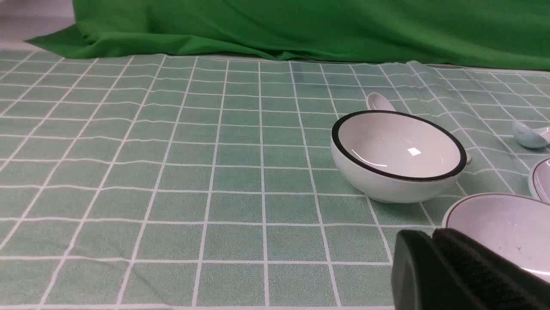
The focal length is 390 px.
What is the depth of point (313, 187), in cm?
36.5
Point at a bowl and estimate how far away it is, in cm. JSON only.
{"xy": [400, 156], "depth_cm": 37.6}
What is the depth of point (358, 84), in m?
0.566
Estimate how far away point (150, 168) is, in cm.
36.9
